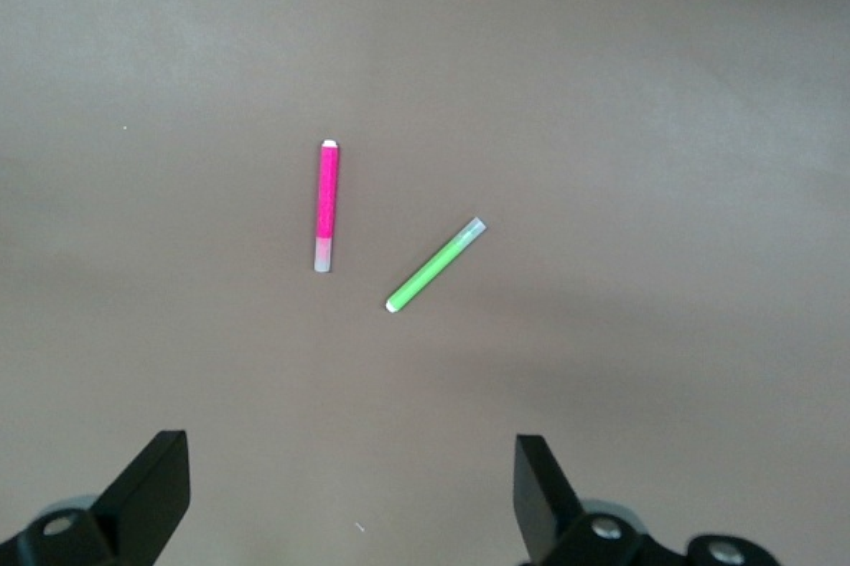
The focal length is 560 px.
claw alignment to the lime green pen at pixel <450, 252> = Right 2.8 inches; up 0.3 inches.
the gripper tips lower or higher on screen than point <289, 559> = Higher.
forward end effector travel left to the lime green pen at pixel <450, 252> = 16.0 inches.
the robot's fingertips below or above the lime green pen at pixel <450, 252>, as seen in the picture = Below.
